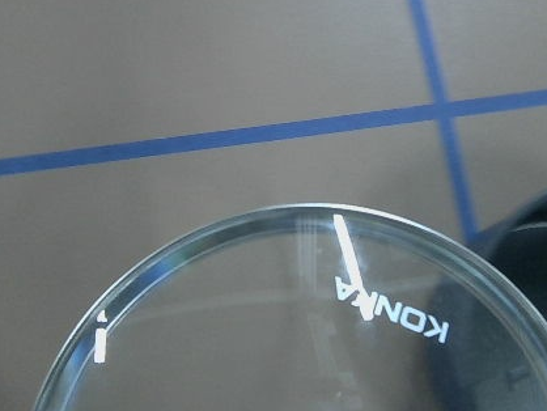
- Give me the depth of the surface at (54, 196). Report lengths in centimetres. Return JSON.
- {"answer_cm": 35.9}
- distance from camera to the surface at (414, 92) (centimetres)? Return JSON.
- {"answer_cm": 37.3}
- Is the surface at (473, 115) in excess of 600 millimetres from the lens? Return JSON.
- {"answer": false}
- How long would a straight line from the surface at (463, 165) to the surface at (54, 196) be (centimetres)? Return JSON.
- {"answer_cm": 24.5}
